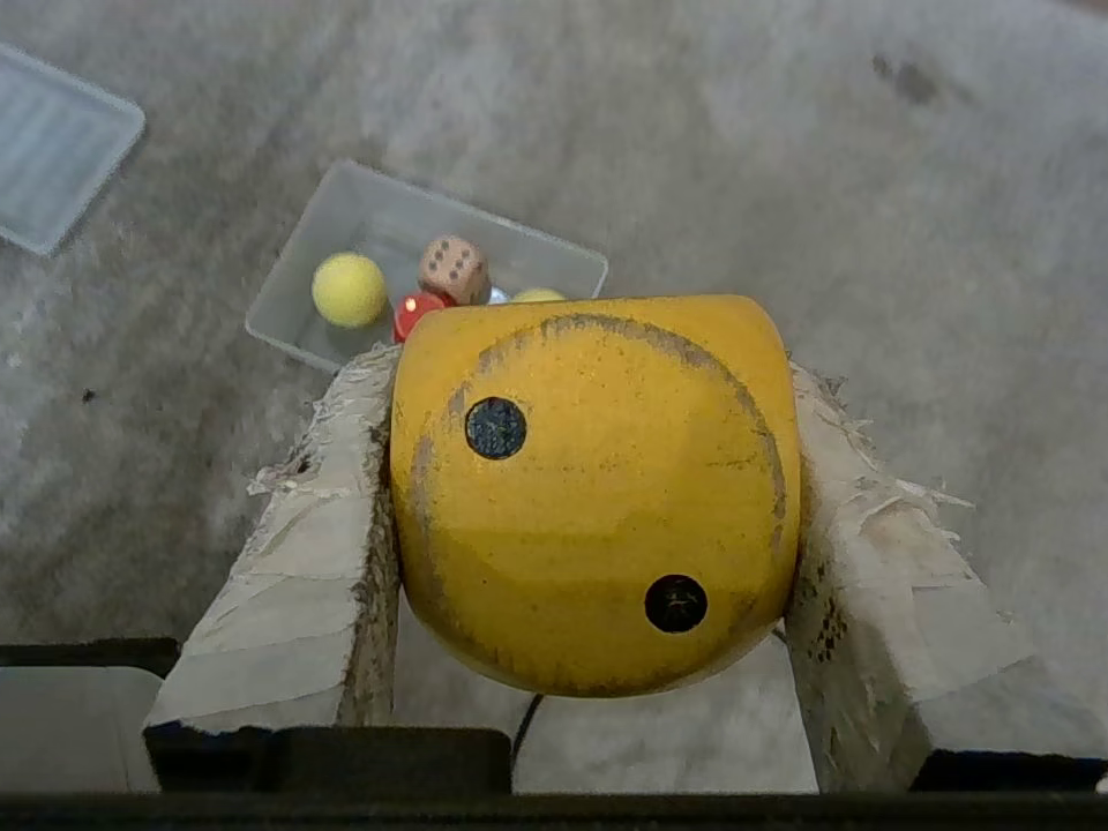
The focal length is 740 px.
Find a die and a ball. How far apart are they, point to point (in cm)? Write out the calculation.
Die: pixel (451, 267), depth: about 64.5 cm
Ball: pixel (349, 290), depth: about 63.8 cm
Difference across the image: about 9.0 cm
Depth difference = 64.5 - 63.8 = 0.7 cm
Distance = sqrt(difference across the image^2 + depth difference^2) = sqrt(9.0^2 + 0.7^2) = 9.0 cm
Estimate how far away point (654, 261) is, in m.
0.695
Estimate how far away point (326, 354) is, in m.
0.684
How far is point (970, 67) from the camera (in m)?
0.736
